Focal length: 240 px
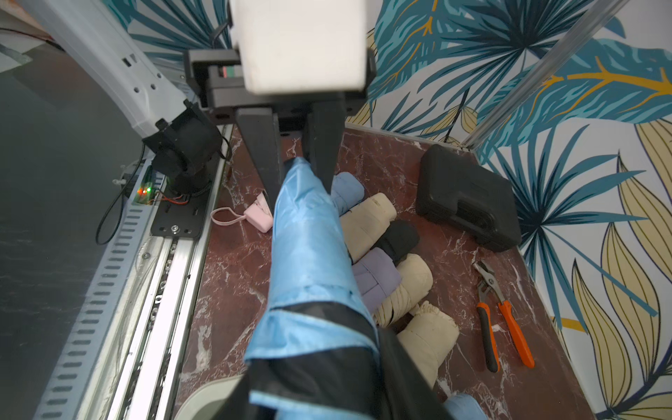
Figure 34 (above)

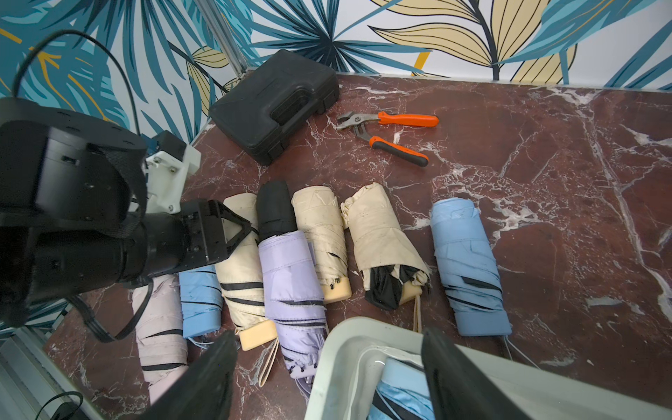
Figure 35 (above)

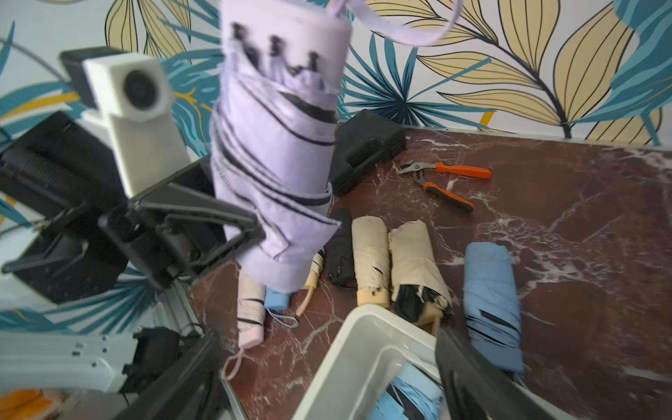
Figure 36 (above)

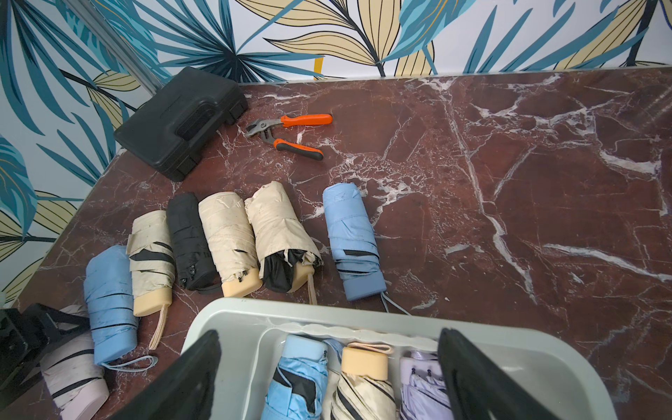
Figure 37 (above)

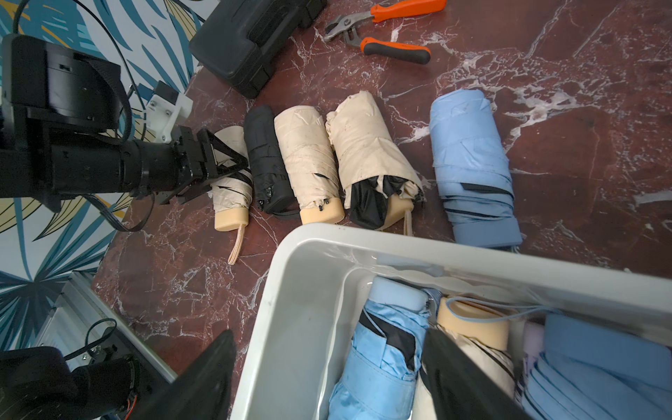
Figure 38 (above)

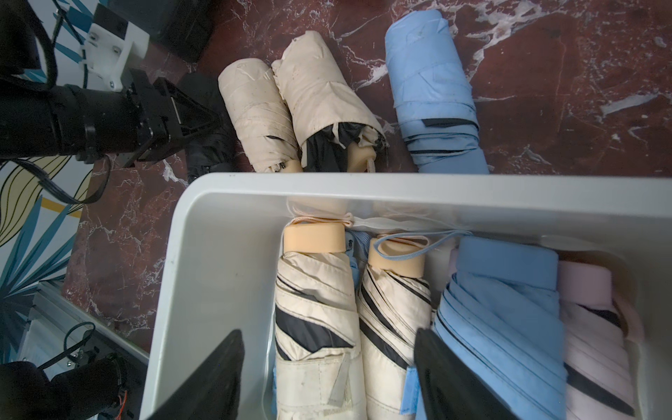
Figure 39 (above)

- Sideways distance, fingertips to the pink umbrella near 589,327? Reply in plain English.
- Best guess: 15.1cm to the right.
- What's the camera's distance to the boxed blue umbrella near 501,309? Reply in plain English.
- 14.1cm or so.
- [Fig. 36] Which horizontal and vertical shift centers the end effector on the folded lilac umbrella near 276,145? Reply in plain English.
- 2.4cm to the left and 6.5cm up, roughly.
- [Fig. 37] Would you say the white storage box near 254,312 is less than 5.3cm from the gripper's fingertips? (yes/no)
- No.
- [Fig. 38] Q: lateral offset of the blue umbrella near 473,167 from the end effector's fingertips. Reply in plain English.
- Around 13.7cm to the right.
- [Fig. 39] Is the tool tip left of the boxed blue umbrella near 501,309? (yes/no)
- Yes.
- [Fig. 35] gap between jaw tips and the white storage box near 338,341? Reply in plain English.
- It's 9.5cm.
